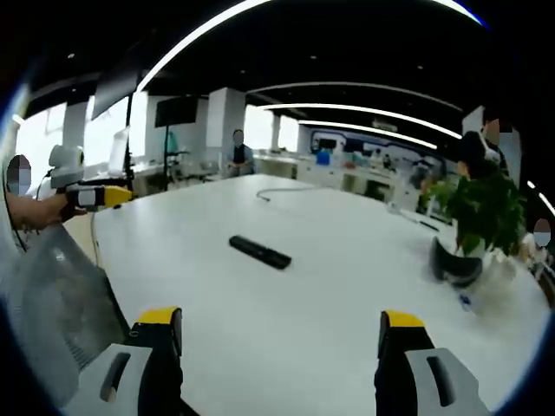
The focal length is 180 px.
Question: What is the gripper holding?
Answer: The gripper isn't holding anything.

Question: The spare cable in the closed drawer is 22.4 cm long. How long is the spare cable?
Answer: 22.4 cm

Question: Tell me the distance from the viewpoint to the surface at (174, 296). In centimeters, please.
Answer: About 24.4 cm.

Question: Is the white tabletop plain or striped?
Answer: Plain

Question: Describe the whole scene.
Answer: A wide fisheye view shows a large white table in a bright open room with a dark ceiling and curved strip lights. A dark, elongated object lies on the table, and a leafy green plant stands on the right. People, screens and other work surfaces are visible around the room.

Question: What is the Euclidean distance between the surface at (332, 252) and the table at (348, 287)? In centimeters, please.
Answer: 12.1 cm

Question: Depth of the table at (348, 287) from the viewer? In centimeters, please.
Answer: Roughly 30.8 cm.

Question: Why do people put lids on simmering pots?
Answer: A lid traps heat and steam, so food cooks faster and loses less water.

